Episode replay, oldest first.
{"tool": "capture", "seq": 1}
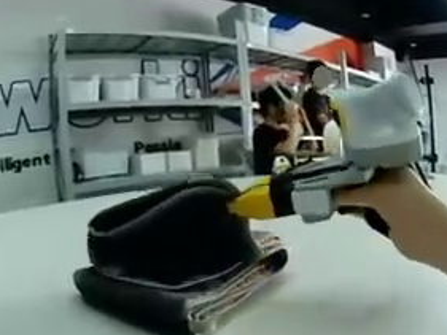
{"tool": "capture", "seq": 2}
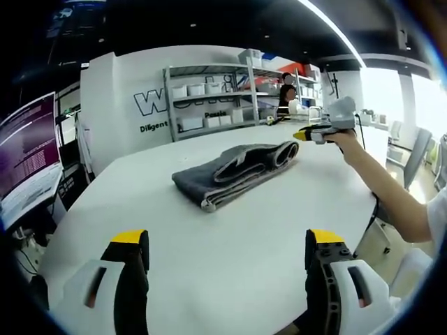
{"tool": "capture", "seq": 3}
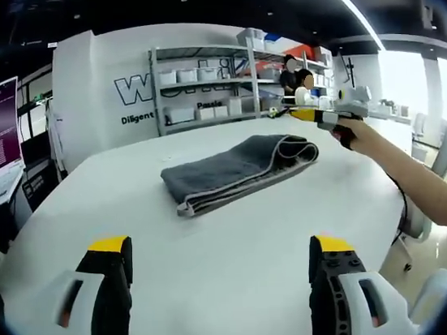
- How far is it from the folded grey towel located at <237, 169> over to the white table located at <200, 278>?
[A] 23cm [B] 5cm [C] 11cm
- [A] 23cm
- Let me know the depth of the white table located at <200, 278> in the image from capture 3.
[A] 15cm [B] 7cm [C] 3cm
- [A] 15cm
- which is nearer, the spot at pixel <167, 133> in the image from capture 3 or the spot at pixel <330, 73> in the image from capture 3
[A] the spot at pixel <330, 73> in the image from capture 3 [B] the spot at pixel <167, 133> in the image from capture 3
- [B] the spot at pixel <167, 133> in the image from capture 3
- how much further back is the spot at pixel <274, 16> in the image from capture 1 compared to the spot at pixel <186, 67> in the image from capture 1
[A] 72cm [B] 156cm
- [A] 72cm
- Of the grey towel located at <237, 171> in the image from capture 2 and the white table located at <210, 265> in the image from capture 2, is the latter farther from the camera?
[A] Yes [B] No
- [B] No
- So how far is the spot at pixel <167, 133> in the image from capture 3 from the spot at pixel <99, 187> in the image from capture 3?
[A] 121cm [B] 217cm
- [B] 217cm
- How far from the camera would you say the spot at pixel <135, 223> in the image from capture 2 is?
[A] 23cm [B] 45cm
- [A] 23cm
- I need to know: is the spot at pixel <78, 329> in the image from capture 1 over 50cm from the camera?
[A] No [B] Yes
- [A] No
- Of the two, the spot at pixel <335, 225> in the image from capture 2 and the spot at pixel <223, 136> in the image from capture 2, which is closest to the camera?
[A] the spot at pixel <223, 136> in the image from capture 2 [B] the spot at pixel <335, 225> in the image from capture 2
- [B] the spot at pixel <335, 225> in the image from capture 2
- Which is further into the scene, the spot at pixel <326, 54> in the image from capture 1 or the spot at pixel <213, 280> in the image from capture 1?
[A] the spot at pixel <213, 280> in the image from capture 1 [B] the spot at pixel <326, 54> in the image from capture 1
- [B] the spot at pixel <326, 54> in the image from capture 1
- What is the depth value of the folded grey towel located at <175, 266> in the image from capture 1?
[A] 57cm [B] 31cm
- [B] 31cm
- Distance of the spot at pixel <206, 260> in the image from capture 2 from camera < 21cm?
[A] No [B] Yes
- [B] Yes
